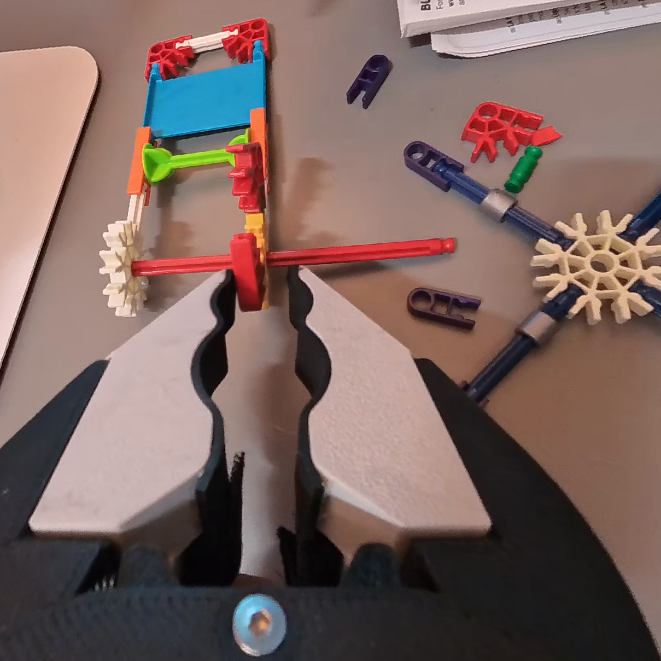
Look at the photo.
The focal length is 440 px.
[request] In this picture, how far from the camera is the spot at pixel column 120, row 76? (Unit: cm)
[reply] 22.0
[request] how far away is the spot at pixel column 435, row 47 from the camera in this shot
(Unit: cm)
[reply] 18.7
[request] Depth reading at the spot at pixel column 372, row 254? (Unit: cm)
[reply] 16.7
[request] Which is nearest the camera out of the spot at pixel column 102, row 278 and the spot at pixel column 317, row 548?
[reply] spot at pixel column 317, row 548
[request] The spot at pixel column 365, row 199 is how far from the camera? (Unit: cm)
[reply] 18.3
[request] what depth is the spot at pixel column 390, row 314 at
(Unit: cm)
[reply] 16.9
